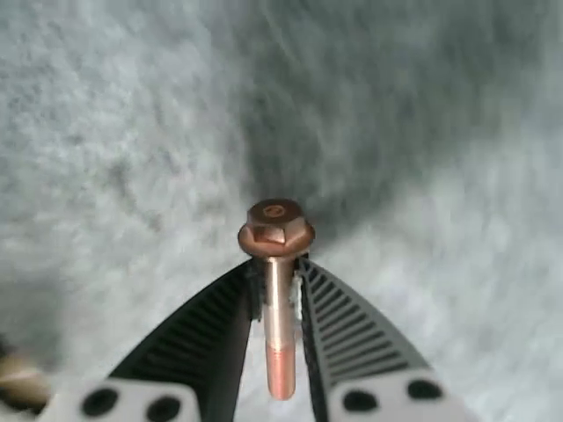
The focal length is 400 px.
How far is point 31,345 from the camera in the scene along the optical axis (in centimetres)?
16.6

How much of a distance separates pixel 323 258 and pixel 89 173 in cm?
7.6

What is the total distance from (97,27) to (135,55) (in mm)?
11

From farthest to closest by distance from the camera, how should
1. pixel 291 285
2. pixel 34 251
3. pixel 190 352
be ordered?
1. pixel 34 251
2. pixel 291 285
3. pixel 190 352

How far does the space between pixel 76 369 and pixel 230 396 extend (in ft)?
0.360

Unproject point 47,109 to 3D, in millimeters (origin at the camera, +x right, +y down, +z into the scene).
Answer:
(-66, -28, 112)

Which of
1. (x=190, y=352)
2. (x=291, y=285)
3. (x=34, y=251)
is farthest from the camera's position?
(x=34, y=251)

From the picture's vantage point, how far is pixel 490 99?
0.096 meters

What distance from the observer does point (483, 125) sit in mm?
100

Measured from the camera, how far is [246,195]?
11.8 centimetres

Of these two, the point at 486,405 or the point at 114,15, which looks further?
the point at 486,405

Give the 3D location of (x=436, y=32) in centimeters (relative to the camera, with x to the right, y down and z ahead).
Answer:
(3.5, -4.0, 9.1)

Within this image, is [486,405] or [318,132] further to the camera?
[486,405]

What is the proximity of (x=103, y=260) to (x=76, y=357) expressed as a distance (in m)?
0.058

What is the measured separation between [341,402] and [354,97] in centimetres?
7.0

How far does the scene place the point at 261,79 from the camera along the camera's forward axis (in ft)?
0.332

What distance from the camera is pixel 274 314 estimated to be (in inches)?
4.66

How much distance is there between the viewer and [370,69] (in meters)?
0.096

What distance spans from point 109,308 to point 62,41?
0.093m

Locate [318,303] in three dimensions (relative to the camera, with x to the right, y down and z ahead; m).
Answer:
(0.009, 0.024, 0.102)

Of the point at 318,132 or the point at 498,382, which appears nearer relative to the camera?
the point at 318,132

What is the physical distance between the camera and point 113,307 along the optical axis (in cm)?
14.9

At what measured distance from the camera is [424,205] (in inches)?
4.44
